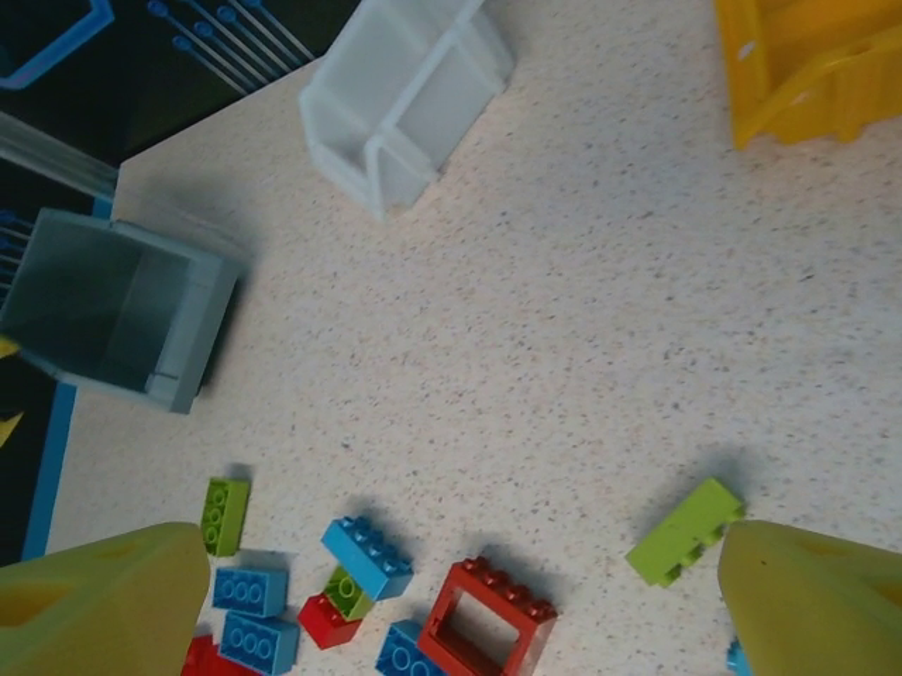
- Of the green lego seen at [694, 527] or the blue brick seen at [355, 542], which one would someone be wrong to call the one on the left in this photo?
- The green lego.
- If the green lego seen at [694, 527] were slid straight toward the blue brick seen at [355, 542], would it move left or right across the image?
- Left.
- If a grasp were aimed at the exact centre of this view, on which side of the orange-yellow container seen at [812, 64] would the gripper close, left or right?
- Left.
